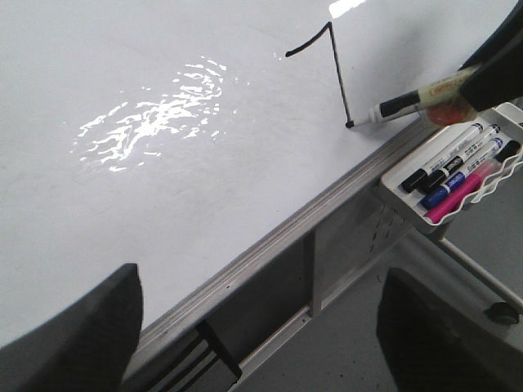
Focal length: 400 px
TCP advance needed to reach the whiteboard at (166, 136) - 6.0 in
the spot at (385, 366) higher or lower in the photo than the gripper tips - lower
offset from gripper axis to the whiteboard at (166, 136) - 2.3 in left and 0.3 in up
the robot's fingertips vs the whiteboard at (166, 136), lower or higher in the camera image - lower
